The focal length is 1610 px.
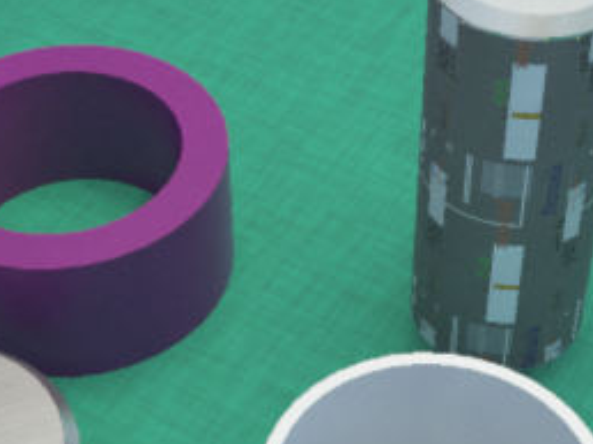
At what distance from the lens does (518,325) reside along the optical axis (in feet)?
1.55

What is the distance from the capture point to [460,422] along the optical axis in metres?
0.38

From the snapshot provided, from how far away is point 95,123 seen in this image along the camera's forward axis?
21.16 inches

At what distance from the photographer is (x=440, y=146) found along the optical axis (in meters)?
0.44

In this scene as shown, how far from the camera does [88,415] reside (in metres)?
0.48

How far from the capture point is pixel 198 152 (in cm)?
49.3

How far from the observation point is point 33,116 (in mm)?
532

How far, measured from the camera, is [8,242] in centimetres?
46.6

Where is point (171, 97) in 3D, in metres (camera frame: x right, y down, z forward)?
(-0.040, -0.040, 0.512)

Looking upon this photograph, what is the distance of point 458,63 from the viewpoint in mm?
415
